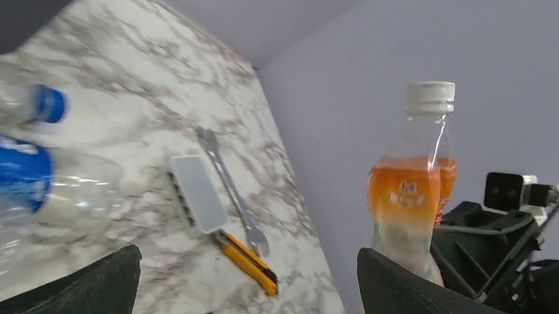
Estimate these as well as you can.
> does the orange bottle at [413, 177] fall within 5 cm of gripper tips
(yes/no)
No
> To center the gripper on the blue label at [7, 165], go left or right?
left
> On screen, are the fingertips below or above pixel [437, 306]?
Above
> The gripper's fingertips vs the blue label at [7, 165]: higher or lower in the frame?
Lower
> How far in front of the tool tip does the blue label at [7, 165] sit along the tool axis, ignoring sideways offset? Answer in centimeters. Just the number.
8.9
